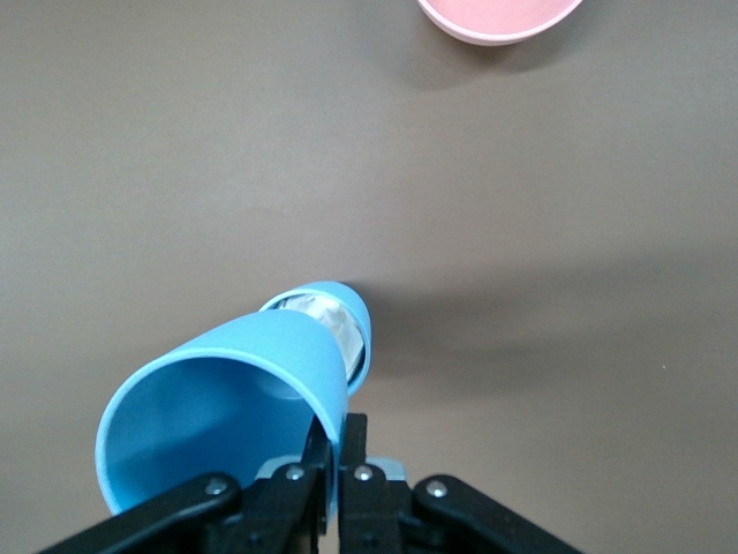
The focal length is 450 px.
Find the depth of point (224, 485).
11.0 cm
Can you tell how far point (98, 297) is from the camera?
39.7 cm
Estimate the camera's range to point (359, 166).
36.5 cm
